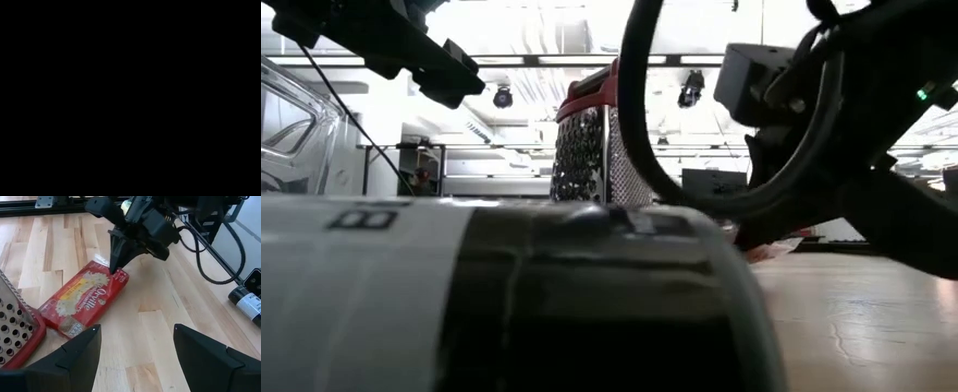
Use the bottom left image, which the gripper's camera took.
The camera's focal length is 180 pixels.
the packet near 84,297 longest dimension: 14.0 centimeters
